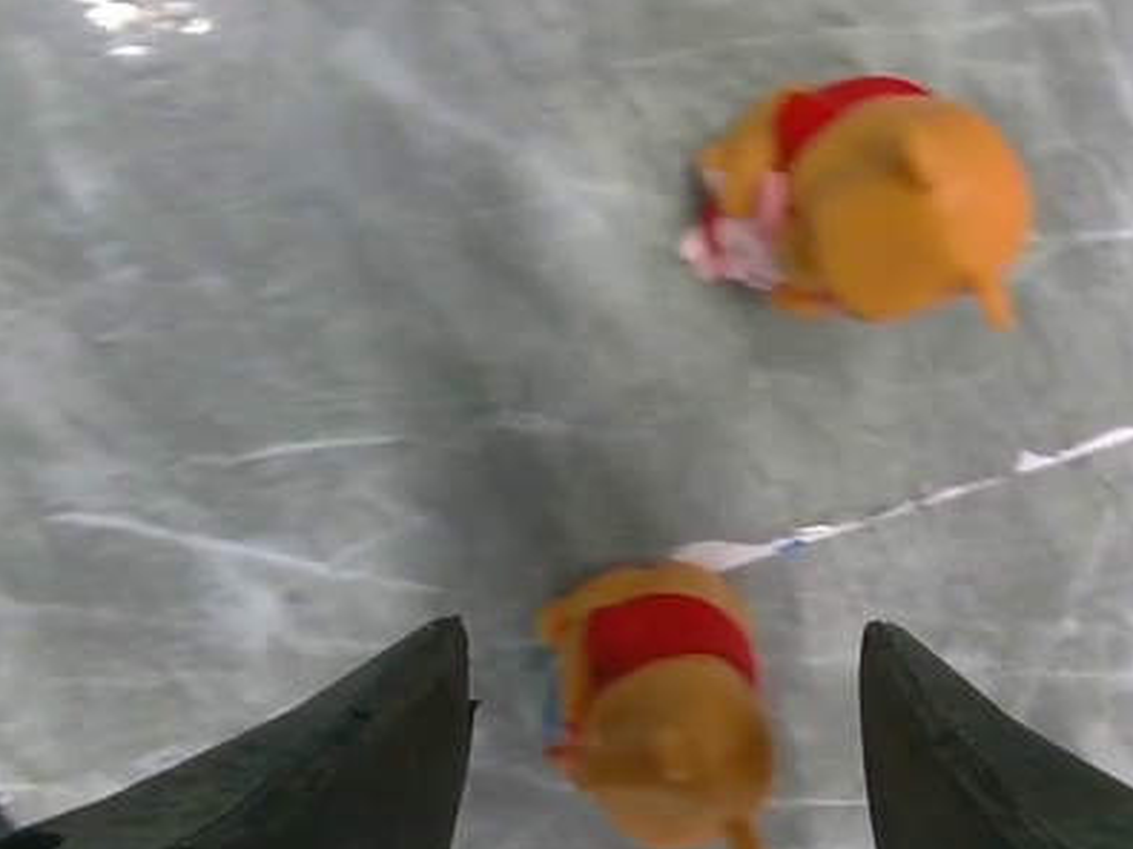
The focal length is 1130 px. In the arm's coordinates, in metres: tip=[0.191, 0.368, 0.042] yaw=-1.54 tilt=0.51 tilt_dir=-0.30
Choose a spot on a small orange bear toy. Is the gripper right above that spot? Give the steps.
Small orange bear toy: pixel (664, 744)
Going straight down, the gripper lands at: (662, 651)
Error right in the image ~ -0.002 m
Error up in the image ~ -0.004 m
Image right, in the arm's axes = (cos(yaw), sin(yaw)) = (cos(-1.54), sin(-1.54)) = (0.031, -1.000)
Image up, in the arm's axes = (-sin(yaw), cos(yaw)) = (1.000, 0.031)
Move = error right * image right + error up * image up = -0.002 * (0.031, -1.000) + (-0.004) * (1.000, 0.031) = (-0.004, 0.002) m
Goal = tip + move = (0.191, 0.368) + (-0.004, 0.002) = (0.187, 0.370) m
Distance to move = sqrt((-0.004)**2 + 0.002**2) = 0.004 m
Lined up (within 0.02 m)? 0.004 < 0.02, so yes
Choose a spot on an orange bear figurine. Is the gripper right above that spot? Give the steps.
Orange bear figurine: pixel (867, 199)
Going straight down, the gripper lands at: (662, 651)
Error right in the image ~ 0.021 m
Error up in the image ~ 0.059 m
Image right, in the arm's axes = (cos(yaw), sin(yaw)) = (cos(-1.54), sin(-1.54)) = (0.031, -1.000)
Image up, in the arm's axes = (-sin(yaw), cos(yaw)) = (1.000, 0.031)
Move = error right * image right + error up * image up = 0.021 * (0.031, -1.000) + 0.059 * (1.000, 0.031) = (0.060, -0.019) m
Goal = tip + move = (0.191, 0.368) + (0.060, -0.019) = (0.251, 0.349) m
Distance to move = sqrt(0.060**2 + (-0.019)**2) = 0.063 m
Lined up (within 0.02 m)? 0.063 >= 0.02, so no
